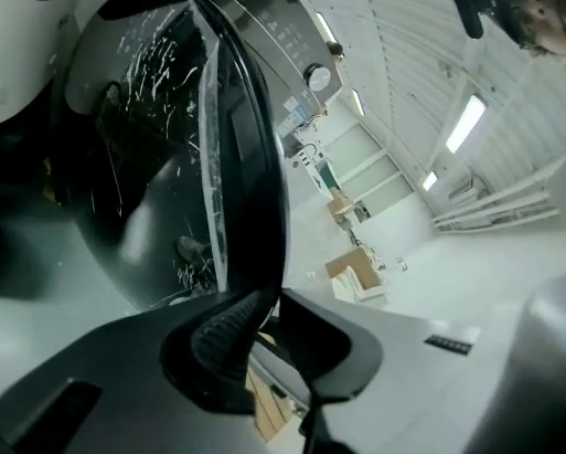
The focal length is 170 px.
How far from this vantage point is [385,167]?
466.6 cm

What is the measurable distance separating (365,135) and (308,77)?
605.7 cm

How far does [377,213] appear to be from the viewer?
4.839 metres

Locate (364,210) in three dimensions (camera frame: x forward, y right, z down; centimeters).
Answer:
(504.6, 258.9, -48.4)

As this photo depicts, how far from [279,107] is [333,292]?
1.500m

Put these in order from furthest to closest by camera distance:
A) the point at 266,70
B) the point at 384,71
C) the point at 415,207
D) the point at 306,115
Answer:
1. the point at 415,207
2. the point at 384,71
3. the point at 306,115
4. the point at 266,70

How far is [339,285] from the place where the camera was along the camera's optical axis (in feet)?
5.218

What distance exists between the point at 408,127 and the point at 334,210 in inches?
111.75

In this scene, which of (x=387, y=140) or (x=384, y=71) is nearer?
(x=384, y=71)

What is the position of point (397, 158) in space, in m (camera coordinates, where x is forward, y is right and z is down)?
(4.463, 3.642, -2.035)

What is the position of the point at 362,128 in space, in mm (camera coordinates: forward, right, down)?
(4968, 2840, -3325)

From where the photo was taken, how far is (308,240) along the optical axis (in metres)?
2.744

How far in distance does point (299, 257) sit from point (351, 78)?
4.915 m

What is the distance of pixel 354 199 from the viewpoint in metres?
5.205

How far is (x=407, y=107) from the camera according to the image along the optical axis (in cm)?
245.7

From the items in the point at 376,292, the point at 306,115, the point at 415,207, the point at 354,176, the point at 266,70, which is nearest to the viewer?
the point at 266,70

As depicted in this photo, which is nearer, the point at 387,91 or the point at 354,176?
the point at 387,91

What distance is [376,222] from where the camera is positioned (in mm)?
4842

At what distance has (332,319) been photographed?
0.068 meters

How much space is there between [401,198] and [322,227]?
2917mm

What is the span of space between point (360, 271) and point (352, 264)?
15.7 centimetres

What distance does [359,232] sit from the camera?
5129 mm

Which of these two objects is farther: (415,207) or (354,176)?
(354,176)
